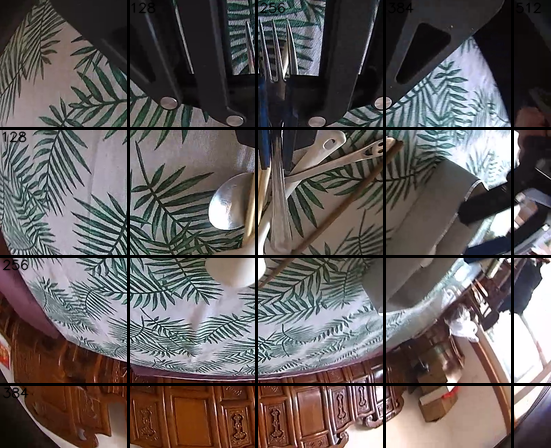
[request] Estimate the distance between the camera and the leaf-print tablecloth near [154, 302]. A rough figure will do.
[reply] 21 cm
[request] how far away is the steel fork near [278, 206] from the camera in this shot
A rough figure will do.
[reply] 15 cm
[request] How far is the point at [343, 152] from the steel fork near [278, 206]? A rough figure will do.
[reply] 7 cm
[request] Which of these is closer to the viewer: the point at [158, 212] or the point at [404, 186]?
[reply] the point at [158, 212]
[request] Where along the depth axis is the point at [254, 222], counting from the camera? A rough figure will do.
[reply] 16 cm
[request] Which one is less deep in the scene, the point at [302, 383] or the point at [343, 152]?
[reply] the point at [343, 152]
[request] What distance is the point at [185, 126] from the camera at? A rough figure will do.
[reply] 12 cm
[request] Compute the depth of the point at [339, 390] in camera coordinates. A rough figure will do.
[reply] 104 cm
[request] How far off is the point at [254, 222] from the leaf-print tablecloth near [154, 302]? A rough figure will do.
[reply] 18 cm
